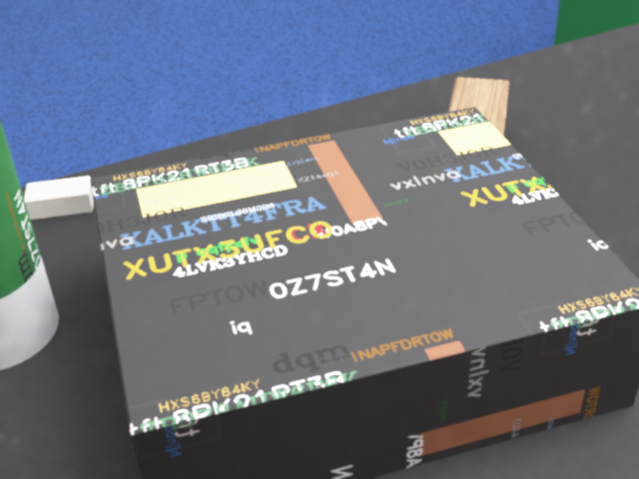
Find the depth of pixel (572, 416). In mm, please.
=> Somewhere near 366 millimeters.
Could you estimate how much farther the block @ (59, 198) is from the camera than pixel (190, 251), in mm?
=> Roughly 124 millimeters farther from the camera.
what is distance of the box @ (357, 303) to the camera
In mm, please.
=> The box @ (357, 303) sits about 344 millimeters away.
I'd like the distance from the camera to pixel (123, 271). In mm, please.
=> Around 366 millimeters.
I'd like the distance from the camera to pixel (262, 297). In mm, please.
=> Maybe 349 millimeters.
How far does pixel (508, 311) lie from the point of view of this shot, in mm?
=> It's 336 millimeters away.
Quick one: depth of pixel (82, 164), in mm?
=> Somewhere near 2209 millimeters.
